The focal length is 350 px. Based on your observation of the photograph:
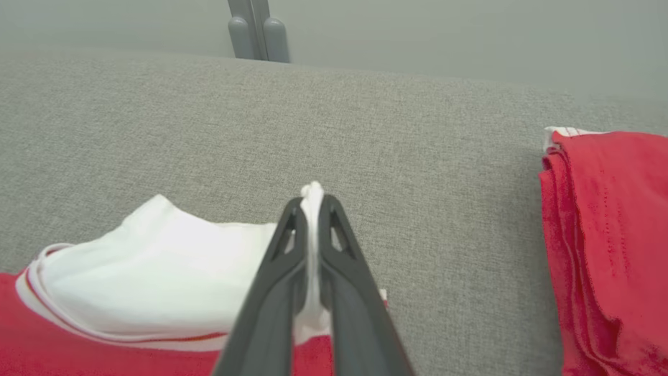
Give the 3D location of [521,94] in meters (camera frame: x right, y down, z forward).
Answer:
(0.158, -0.079, 0.312)

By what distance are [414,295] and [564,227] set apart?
7.8 cm

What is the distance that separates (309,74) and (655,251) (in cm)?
26.4

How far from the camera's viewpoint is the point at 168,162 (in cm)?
24.5

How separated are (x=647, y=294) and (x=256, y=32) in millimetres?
656

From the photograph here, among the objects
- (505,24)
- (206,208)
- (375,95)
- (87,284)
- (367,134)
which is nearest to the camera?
(87,284)

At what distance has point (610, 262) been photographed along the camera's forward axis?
0.506 feet

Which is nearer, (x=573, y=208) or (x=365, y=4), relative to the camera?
(x=573, y=208)

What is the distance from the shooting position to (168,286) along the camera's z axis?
0.117 m

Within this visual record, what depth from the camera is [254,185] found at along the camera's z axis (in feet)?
0.767

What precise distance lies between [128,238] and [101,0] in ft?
2.408

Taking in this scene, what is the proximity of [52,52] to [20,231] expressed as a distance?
25.1 cm

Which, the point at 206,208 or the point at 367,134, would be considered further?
the point at 367,134

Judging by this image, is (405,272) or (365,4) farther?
(365,4)

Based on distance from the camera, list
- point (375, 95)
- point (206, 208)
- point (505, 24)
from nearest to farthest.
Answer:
1. point (206, 208)
2. point (375, 95)
3. point (505, 24)

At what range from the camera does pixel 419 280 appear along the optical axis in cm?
19.9

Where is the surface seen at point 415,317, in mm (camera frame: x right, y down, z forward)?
(41, 66, 187)

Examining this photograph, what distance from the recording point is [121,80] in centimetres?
31.6

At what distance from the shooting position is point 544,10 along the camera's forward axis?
0.539m

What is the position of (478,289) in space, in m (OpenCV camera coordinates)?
(0.076, 0.054, 0.197)

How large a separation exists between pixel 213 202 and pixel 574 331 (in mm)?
197

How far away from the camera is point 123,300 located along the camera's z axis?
0.383 ft

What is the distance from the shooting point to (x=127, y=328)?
11.9 cm
